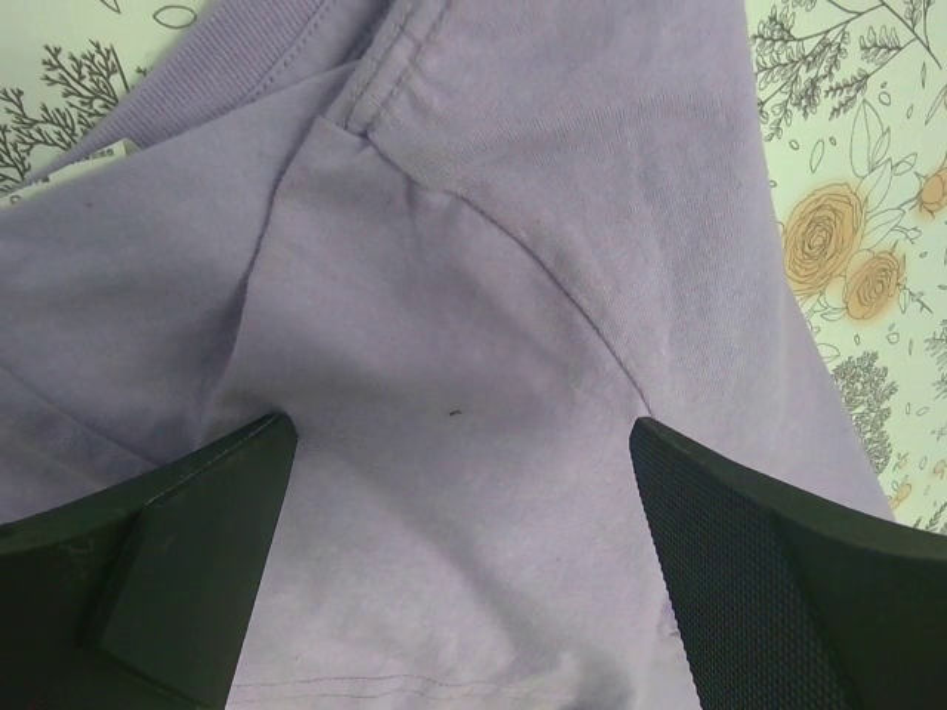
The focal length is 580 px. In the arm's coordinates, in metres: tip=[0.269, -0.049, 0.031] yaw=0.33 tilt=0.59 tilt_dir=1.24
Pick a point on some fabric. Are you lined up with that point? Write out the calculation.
Fabric: pixel (455, 243)
Where the gripper would land: (433, 400)
Gap right in the image ≈ 0.008 m
Gap up in the image ≈ 0.044 m
Image right, in the arm's axes = (cos(yaw), sin(yaw)) = (cos(0.33), sin(0.33)) = (0.946, 0.324)
Image up, in the arm's axes = (-sin(yaw), cos(yaw)) = (-0.324, 0.946)
Move = gap right · image right + gap up · image up = 0.008 · (0.946, 0.324) + 0.044 · (-0.324, 0.946) = (-0.007, 0.044) m
New position = tip + move = (0.269, -0.049) + (-0.007, 0.044) = (0.262, -0.005) m
Distance to move = √((-0.007)² + 0.044²) = 0.045 m
Lined up (within 0.02 m)? 0.045 ≥ 0.02, so no
